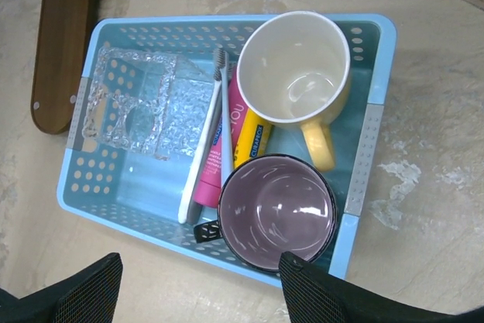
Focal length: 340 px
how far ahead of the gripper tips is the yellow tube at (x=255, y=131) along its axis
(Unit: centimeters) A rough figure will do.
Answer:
roughly 18 centimeters
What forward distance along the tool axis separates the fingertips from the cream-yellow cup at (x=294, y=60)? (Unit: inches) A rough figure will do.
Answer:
roughly 8 inches
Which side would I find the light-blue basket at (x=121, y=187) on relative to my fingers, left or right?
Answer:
left
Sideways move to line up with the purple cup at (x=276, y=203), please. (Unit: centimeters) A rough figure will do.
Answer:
right: 6 centimeters
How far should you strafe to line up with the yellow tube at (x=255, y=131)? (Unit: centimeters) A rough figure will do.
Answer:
right: 5 centimeters
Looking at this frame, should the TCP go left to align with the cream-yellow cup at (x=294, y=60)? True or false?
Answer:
false
